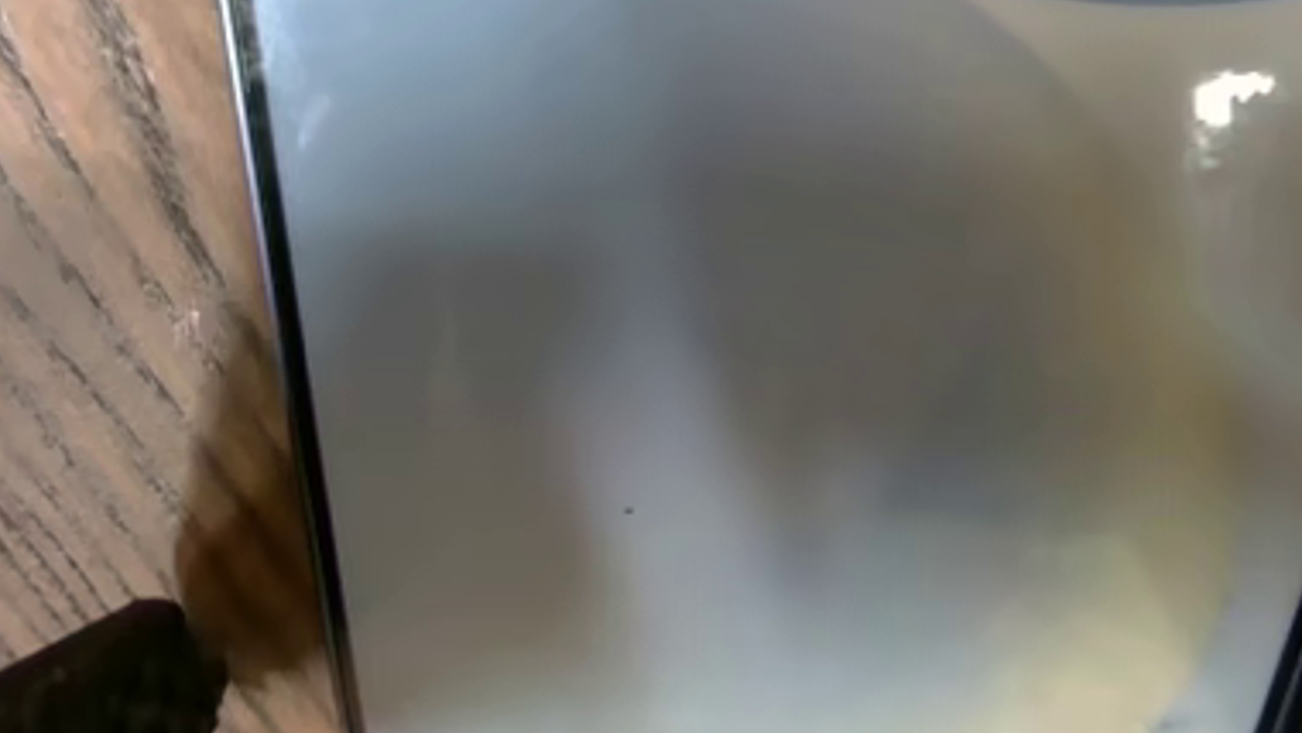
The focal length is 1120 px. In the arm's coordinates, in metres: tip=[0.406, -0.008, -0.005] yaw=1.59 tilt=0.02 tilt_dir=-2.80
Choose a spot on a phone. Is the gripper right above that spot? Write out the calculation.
Phone: pixel (875, 18)
Where the gripper would land: (735, 666)
Offset right in the picture ≈ 0.009 m
Offset up in the picture ≈ 0.055 m
Picture right, in the arm's axes = (cos(yaw), sin(yaw)) = (cos(1.59), sin(1.59)) = (-0.019, 1.000)
Picture up, in the arm's axes = (-sin(yaw), cos(yaw)) = (-1.000, -0.019)
Move = offset right × picture right + offset up × picture up = 0.009 × (-0.019, 1.000) + 0.055 × (-1.000, -0.019) = (-0.055, 0.008) m
New position = tip + move = (0.406, -0.008) + (-0.055, 0.008) = (0.351, 0.000) m
Distance to move = √((-0.055)² + 0.008²) = 0.056 m
Lined up (within 0.02 m)? 0.056 ≥ 0.02, so no
